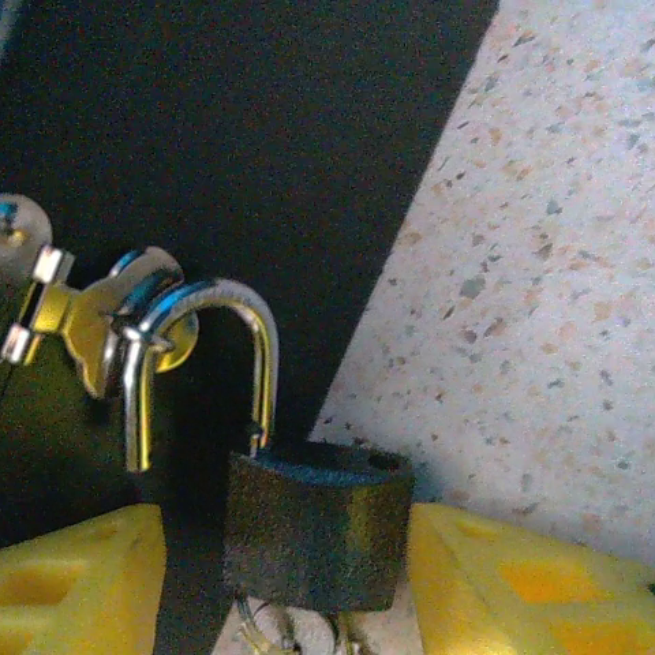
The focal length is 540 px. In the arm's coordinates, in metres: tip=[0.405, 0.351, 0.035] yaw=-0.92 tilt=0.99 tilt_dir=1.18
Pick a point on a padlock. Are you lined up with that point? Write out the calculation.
Padlock: pixel (317, 524)
Going straight down, the gripper lands at: (285, 531)
Offset right in the picture ≈ 0.006 m
Offset up in the picture ≈ 0.002 m
Picture right, in the arm's axes = (cos(yaw), sin(yaw)) = (cos(-0.92), sin(-0.92)) = (0.606, -0.796)
Picture up, in the arm's axes = (-sin(yaw), cos(yaw)) = (0.796, 0.606)
Move = offset right × picture right + offset up × picture up = 0.006 × (0.606, -0.796) + 0.002 × (0.796, 0.606) = (0.005, -0.004) m
New position = tip + move = (0.405, 0.351) + (0.005, -0.004) = (0.410, 0.347) m
Length of the move = √(0.005² + (-0.004)²) = 0.006 m
Lined up (within 0.02 m)? 0.006 < 0.02, so yes
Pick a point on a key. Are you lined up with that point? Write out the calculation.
Key: pixel (283, 632)
Going straight down, the gripper lands at: (285, 531)
Offset right in the picture ≈ -0.019 m
Offset up in the picture ≈ -0.020 m
Picture right, in the arm's axes = (cos(yaw), sin(yaw)) = (cos(-0.92), sin(-0.92)) = (0.606, -0.796)
Picture up, in the arm's axes = (-sin(yaw), cos(yaw)) = (0.796, 0.606)
Move = offset right × picture right + offset up × picture up = -0.019 × (0.606, -0.796) + (-0.020) × (0.796, 0.606) = (-0.027, 0.003) m
New position = tip + move = (0.405, 0.351) + (-0.027, 0.003) = (0.378, 0.354) m
Length of the move = √((-0.027)² + 0.003²) = 0.027 m
Lined up (within 0.02 m)? 0.027 ≥ 0.02, so no
